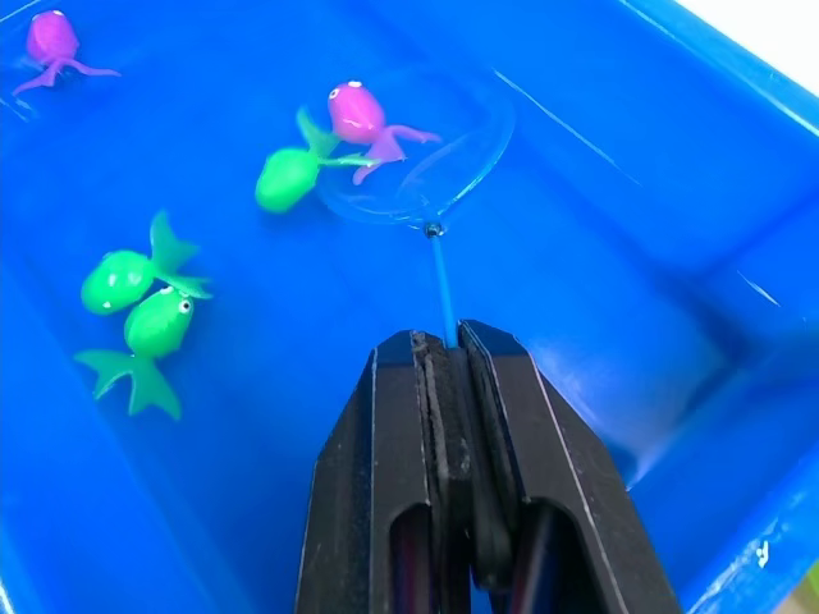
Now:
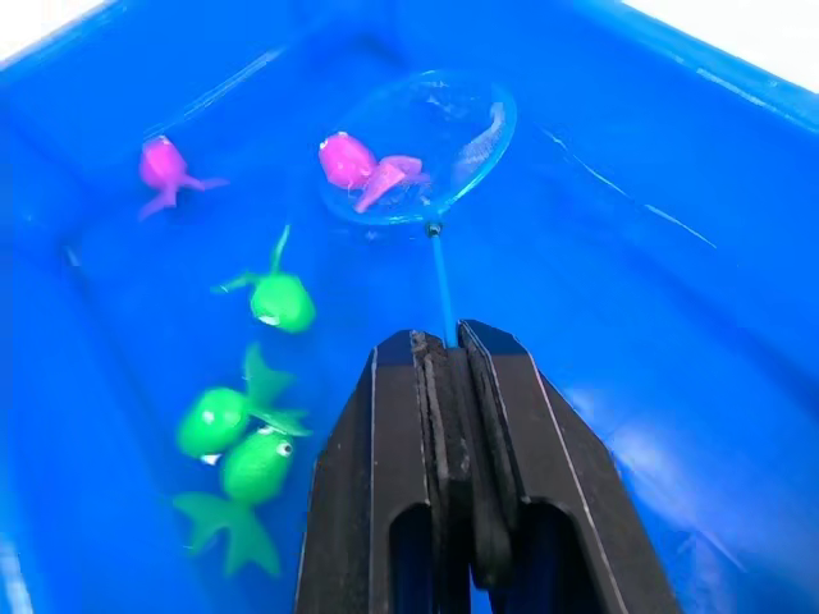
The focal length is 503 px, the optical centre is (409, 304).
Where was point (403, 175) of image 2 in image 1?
moved
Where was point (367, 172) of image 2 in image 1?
moved
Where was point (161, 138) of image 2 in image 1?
[50, 13]
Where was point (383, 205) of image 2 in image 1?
moved
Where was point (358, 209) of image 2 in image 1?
moved
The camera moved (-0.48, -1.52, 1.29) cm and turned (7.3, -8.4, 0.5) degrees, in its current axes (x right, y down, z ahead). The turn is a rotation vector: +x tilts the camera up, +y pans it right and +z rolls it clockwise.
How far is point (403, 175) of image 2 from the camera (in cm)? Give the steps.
Same point in image 1: it moved, so can't triangulate
Estimated depth ~ 17.3 cm
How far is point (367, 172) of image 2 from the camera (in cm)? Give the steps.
Same point in image 1: it moved, so can't triangulate
Estimated depth ~ 17.6 cm
